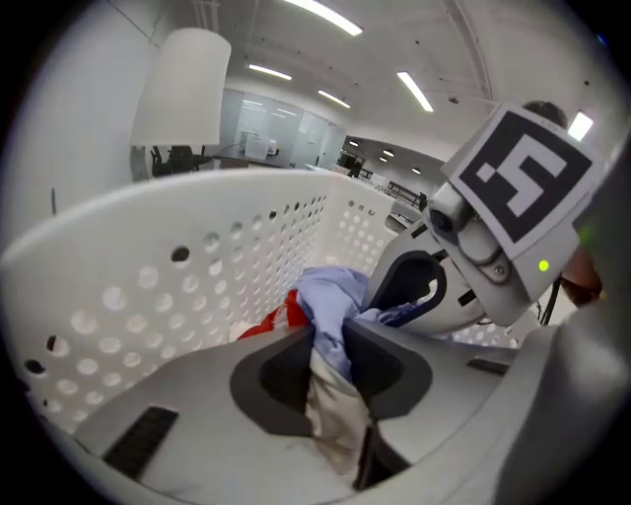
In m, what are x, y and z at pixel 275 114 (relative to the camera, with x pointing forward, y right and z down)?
(3.565, -1.515, -4.088)

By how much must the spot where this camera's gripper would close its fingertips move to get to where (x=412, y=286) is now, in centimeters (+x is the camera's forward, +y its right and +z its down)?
(2.2, 8.0, -1.3)

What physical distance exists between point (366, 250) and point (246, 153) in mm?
1633

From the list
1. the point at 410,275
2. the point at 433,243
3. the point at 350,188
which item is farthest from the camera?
the point at 350,188

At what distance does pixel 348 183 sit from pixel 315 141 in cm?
570.7

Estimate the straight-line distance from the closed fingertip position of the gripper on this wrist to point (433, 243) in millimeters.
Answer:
93

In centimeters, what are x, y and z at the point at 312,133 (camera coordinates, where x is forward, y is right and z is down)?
(436.6, -42.7, -389.2)

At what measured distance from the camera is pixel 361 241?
0.215 m

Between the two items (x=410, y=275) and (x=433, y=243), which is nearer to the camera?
(x=433, y=243)

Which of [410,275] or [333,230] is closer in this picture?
[410,275]

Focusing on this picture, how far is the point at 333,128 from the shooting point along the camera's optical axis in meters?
4.491

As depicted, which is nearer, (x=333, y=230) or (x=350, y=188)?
(x=350, y=188)

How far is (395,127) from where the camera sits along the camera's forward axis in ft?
11.088

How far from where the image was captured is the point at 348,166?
446.9 cm

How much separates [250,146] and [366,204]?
64.44 inches

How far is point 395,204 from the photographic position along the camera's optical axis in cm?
18.1

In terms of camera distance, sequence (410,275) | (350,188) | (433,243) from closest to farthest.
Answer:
1. (433,243)
2. (410,275)
3. (350,188)

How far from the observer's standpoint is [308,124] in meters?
4.129

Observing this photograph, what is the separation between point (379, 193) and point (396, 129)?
198.18 inches

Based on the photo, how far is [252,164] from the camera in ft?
3.828

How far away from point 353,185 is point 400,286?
0.445ft

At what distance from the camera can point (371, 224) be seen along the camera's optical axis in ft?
0.655

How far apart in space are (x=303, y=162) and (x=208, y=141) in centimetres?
555.5

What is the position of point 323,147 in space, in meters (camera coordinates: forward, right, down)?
(4.815, -0.021, -3.620)

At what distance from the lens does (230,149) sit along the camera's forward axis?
4.229ft
